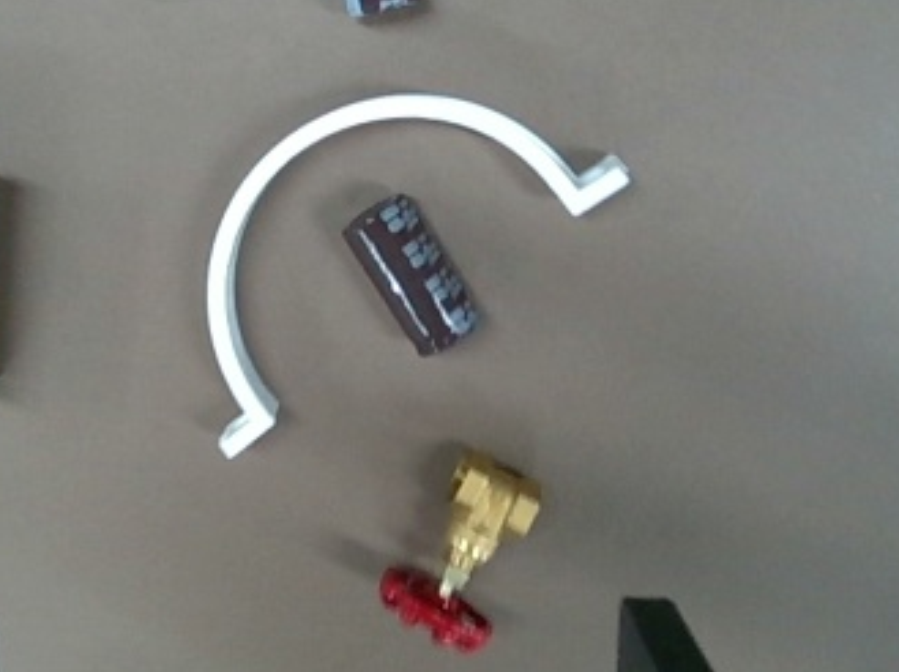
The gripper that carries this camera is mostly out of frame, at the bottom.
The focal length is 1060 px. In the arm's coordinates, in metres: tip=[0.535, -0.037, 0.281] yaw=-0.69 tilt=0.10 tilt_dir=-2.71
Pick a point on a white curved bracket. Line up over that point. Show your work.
White curved bracket: pixel (586, 189)
Spot straight below the gripper: (374, 294)
Gap right in the image: about 0.083 m
Gap up in the image: about 0.041 m
Image right, in the arm's axes = (cos(yaw), sin(yaw)) = (cos(-0.69), sin(-0.69)) = (0.771, -0.637)
Image up, in the arm's axes = (-sin(yaw), cos(yaw)) = (0.637, 0.771)
Move = gap right * image right + gap up * image up = 0.083 * (0.771, -0.637) + 0.041 * (0.637, 0.771) = (0.090, -0.021) m
Goal = tip + move = (0.535, -0.037) + (0.090, -0.021) = (0.625, -0.058) m
Distance to move = sqrt(0.090^2 + (-0.021)^2) = 0.092 m
Lined up before moving (within 0.02 m)? 0.092 >= 0.02, so no
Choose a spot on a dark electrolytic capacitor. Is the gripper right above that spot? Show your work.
Dark electrolytic capacitor: pixel (392, 241)
Spot straight below the gripper: (374, 294)
Gap right in the image: about 0.008 m
Gap up in the image: about 0.022 m
Image right, in the arm's axes = (cos(yaw), sin(yaw)) = (cos(-0.69), sin(-0.69)) = (0.771, -0.637)
Image up, in the arm's axes = (-sin(yaw), cos(yaw)) = (0.637, 0.771)
Move = gap right * image right + gap up * image up = 0.008 * (0.771, -0.637) + 0.022 * (0.637, 0.771) = (0.020, 0.012) m
Goal = tip + move = (0.535, -0.037) + (0.020, 0.012) = (0.555, -0.025) m
Distance to move = sqrt(0.020^2 + 0.012^2) = 0.023 m
Lined up (within 0.02 m)? 0.023 >= 0.02, so no
